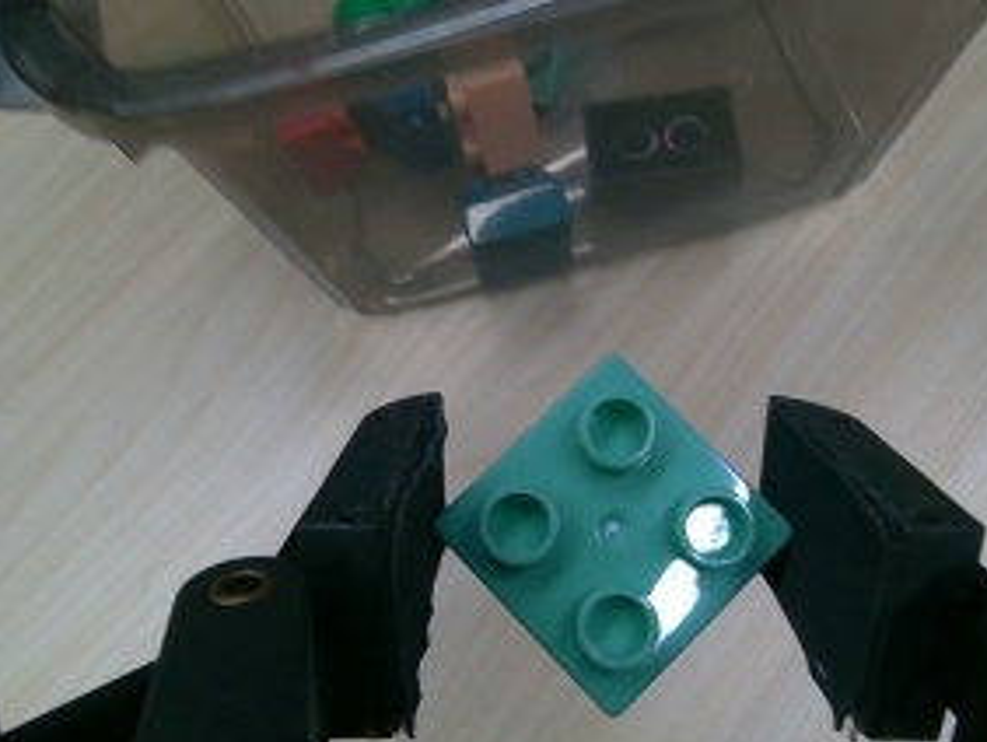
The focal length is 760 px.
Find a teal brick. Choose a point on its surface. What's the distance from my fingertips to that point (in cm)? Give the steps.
Where the fingertips would meet: at (606, 470), depth ≈ 11.4 cm
Teal brick: at (610, 530), depth ≈ 9.1 cm
Forward = object depth - fingertip depth = 9.1 - 11.4 = -2.3 cm
Right of the fingertips ≈ -0.1 cm
Down from the fingertips ≈ 0.6 cm
Total distance = √(forward² + right² + down²) = √((-2.3)² + (-0.1)² + 0.6²) = 2.4 cm
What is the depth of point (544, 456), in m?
0.093
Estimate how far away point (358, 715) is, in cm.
7.8
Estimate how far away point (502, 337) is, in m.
0.255
